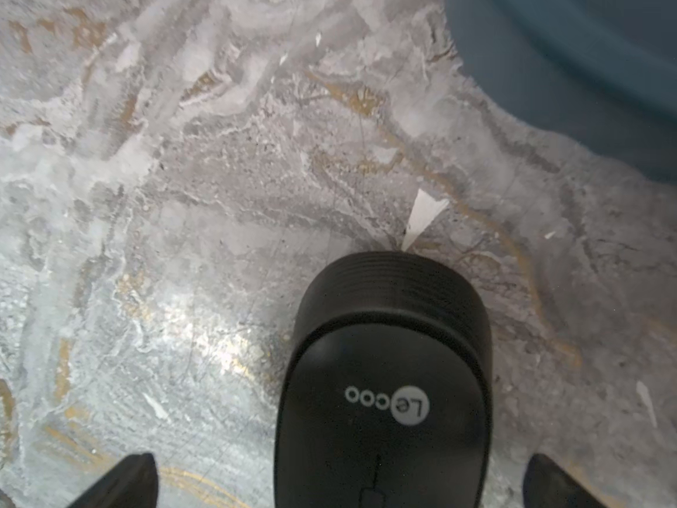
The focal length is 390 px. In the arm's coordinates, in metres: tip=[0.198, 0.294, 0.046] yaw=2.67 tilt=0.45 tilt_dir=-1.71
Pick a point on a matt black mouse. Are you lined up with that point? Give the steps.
Matt black mouse: pixel (383, 422)
Spot straight below the gripper: (344, 462)
Error right in the image: about 0.009 m
Error up in the image: about 0.010 m
Image right, in the arm's axes = (cos(yaw), sin(yaw)) = (cos(2.67), sin(2.67)) = (-0.891, 0.454)
Image up, in the arm's axes = (-sin(yaw), cos(yaw)) = (-0.454, -0.891)
Move = error right * image right + error up * image up = 0.009 * (-0.891, 0.454) + 0.010 * (-0.454, -0.891) = (-0.013, -0.005) m
Target = tip + move = (0.198, 0.294) + (-0.013, -0.005) = (0.185, 0.289) m
Length of the move = sqrt((-0.013)^2 + (-0.005)^2) = 0.014 m
Lined up (within 0.02 m)? 0.014 < 0.02, so yes
